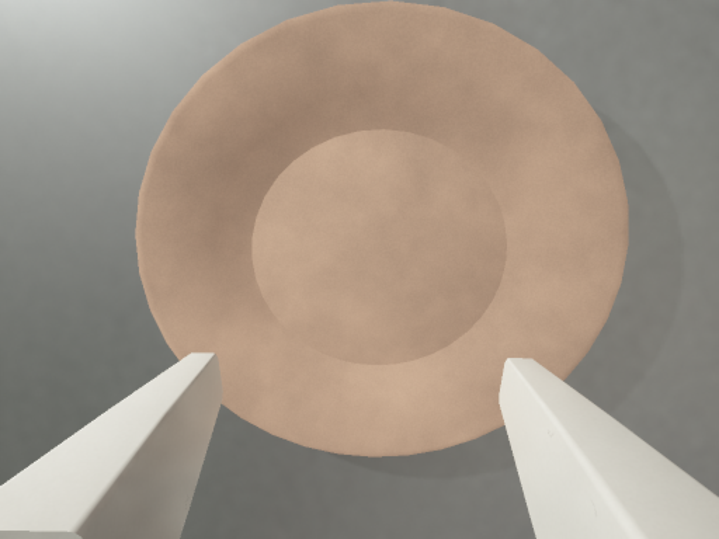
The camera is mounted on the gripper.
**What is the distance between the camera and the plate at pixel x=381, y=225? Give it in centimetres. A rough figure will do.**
That's 22 centimetres.

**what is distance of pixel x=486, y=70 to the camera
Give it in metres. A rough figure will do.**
That's 0.18 metres.

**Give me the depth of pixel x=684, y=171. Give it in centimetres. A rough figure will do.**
Pixel x=684, y=171 sits about 21 centimetres away.

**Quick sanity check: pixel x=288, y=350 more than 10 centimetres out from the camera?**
Yes.

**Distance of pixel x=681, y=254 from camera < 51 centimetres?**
Yes.

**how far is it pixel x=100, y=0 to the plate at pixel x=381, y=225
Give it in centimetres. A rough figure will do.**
Around 15 centimetres.

